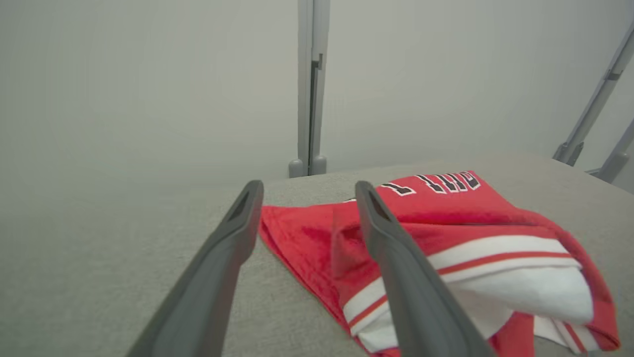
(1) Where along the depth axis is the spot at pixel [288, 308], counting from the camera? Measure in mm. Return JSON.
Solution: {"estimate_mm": 190}
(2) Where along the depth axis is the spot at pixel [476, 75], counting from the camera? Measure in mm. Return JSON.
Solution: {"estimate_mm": 673}
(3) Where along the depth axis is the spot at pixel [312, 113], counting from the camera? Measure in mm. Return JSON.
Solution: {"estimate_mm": 615}
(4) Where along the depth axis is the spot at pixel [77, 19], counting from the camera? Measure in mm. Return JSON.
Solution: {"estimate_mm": 387}
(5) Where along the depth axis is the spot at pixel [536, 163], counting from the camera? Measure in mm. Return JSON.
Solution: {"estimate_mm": 427}
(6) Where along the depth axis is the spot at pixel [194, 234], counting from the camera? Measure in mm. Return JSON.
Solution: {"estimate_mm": 262}
